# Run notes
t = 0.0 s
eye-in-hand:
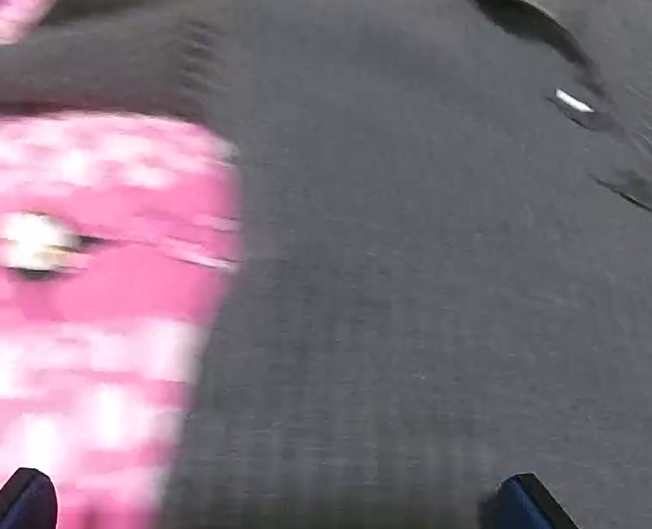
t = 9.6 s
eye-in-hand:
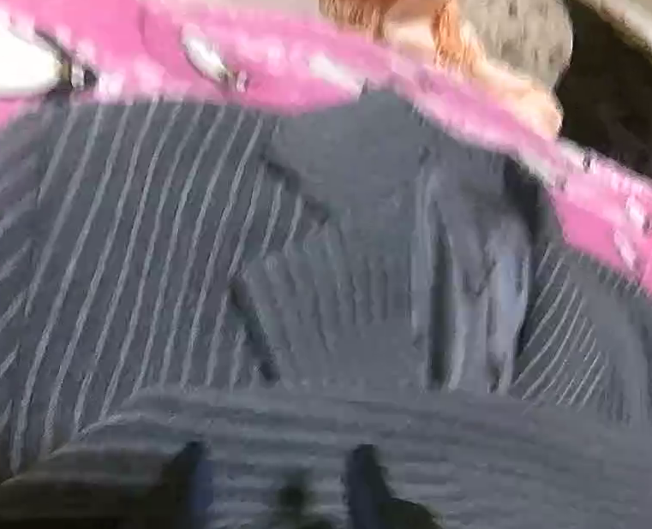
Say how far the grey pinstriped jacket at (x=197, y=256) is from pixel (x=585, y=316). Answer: 22.2 cm.
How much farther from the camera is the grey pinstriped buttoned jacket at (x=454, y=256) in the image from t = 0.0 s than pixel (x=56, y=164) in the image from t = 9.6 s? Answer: 5.8 cm.
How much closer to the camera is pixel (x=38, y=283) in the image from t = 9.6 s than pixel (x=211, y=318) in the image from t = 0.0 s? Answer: 4.1 cm.
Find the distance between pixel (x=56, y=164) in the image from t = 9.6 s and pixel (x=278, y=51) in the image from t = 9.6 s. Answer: 23.3 cm.
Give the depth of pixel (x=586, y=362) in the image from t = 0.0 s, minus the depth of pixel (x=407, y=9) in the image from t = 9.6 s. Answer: -45.0 cm.
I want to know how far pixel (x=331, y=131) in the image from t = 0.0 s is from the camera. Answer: 21.9 cm.
